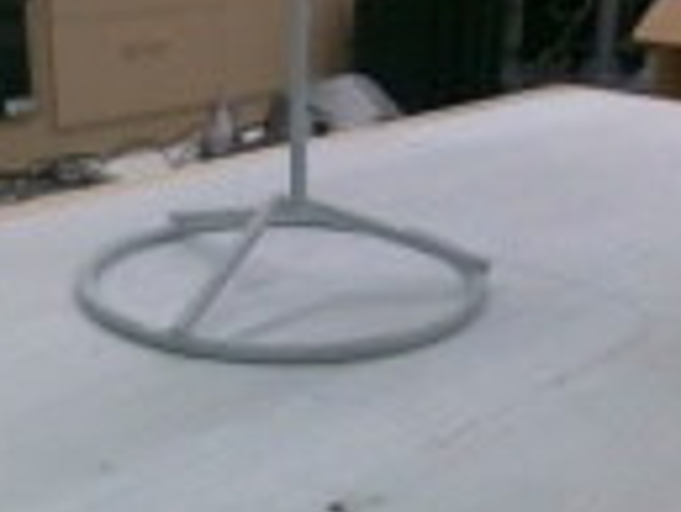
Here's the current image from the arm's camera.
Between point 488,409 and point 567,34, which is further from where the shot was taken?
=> Point 567,34.
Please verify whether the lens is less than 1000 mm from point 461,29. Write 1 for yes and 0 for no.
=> 0
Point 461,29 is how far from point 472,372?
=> 2722 mm.
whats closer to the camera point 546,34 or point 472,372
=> Point 472,372.
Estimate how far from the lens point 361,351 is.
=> 333 mm.
